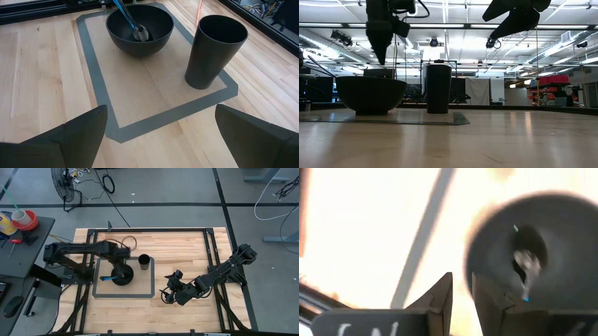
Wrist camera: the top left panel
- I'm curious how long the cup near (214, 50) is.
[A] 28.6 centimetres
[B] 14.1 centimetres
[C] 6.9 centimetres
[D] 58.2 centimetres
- [B]
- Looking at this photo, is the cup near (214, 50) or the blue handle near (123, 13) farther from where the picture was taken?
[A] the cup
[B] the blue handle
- [B]
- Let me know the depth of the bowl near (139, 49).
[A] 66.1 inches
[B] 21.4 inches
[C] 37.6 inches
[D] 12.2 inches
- [D]
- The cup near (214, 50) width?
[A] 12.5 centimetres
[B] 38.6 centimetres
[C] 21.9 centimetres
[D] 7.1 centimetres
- [D]
